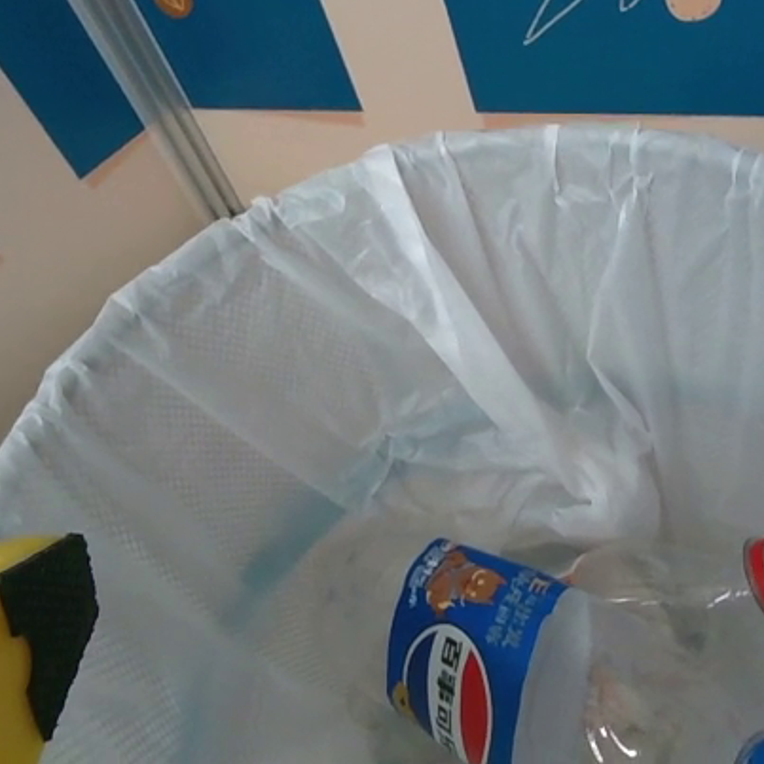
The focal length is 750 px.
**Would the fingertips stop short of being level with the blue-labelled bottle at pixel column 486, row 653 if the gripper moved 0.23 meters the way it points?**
No.

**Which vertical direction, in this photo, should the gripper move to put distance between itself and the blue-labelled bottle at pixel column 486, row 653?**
Up.

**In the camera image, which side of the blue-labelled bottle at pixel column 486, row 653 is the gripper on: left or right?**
Left.

